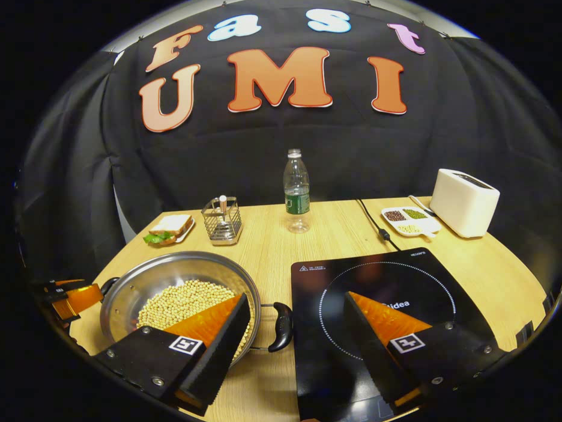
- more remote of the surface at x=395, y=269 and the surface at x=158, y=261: surface at x=158, y=261
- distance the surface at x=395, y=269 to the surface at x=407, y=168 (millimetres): 618
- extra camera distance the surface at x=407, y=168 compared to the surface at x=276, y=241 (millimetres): 182
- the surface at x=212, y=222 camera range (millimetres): 467
